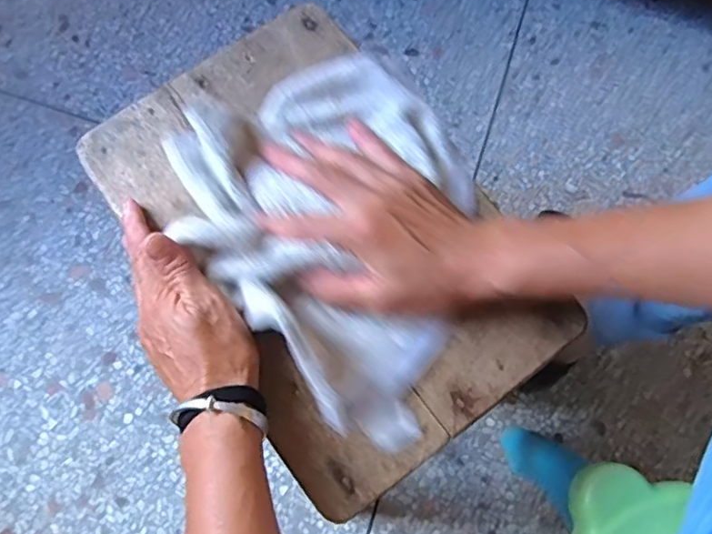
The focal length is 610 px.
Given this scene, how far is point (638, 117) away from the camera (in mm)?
855

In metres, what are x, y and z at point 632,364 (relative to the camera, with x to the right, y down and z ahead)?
(0.330, 0.116, 0.731)

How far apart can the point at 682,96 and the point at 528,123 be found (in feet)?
0.758

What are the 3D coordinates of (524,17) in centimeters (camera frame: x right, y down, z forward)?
(24.6, -36.5, 90.1)

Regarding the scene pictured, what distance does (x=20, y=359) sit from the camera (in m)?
0.701

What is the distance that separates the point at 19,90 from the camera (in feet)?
2.658

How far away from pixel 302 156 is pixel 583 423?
19.94 inches

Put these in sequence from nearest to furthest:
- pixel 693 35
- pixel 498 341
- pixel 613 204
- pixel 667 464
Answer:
pixel 498 341, pixel 667 464, pixel 613 204, pixel 693 35

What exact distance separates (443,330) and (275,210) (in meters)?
0.131

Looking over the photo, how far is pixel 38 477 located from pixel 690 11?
105.4cm

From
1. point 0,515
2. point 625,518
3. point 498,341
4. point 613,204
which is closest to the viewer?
point 498,341

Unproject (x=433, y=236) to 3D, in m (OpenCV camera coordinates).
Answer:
(0.045, -0.018, 0.355)

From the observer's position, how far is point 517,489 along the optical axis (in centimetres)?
68.6

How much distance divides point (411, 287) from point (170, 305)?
0.140 m

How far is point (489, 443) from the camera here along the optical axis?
27.65 inches

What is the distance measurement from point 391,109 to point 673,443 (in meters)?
0.559

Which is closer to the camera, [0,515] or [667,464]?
[0,515]

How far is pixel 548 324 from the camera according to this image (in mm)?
393

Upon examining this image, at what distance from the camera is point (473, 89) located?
848 mm

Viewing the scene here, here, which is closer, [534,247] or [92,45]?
[534,247]

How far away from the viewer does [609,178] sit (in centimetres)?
82.5

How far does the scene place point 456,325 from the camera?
387 millimetres

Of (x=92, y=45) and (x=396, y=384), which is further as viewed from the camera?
(x=92, y=45)
